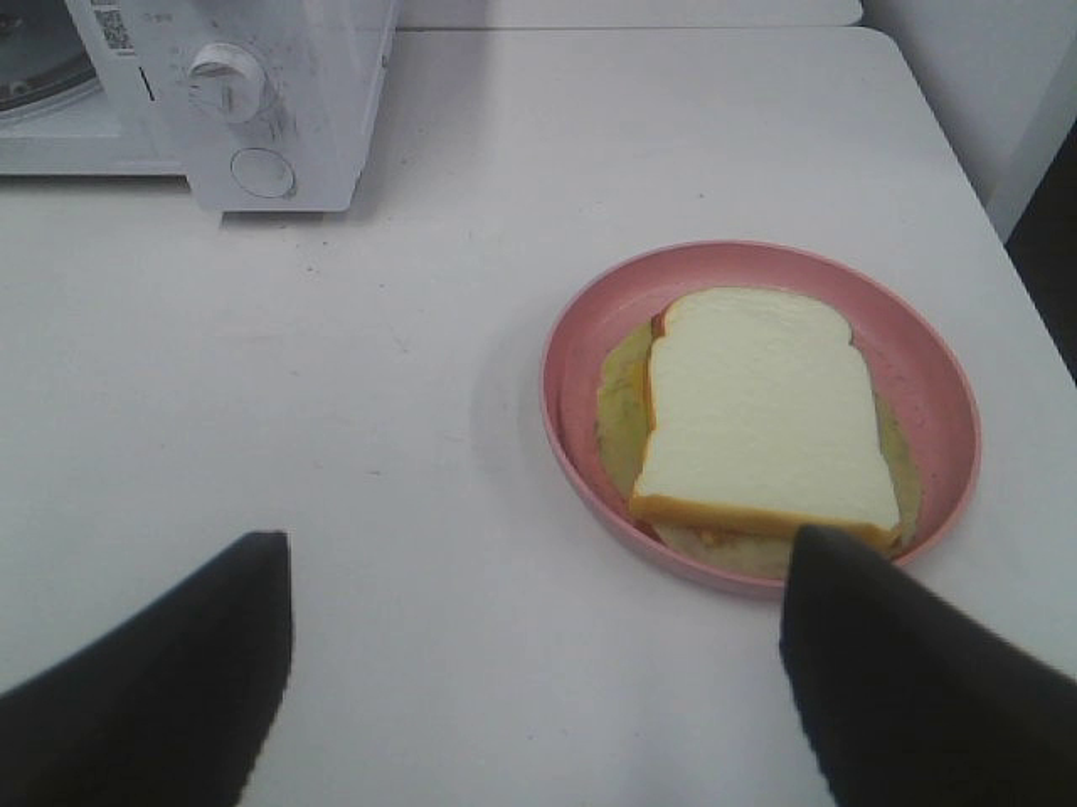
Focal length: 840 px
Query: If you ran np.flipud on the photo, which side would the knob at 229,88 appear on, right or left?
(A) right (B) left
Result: (B) left
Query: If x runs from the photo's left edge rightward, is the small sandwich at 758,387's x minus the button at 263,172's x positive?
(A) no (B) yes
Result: (B) yes
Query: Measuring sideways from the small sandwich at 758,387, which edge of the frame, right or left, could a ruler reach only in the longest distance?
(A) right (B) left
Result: (B) left
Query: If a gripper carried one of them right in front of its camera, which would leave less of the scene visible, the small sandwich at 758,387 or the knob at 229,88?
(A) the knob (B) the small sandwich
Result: (B) the small sandwich
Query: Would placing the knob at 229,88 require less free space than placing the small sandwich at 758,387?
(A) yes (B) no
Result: (A) yes
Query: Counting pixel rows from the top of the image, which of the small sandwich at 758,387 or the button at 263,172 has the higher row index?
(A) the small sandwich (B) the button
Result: (A) the small sandwich
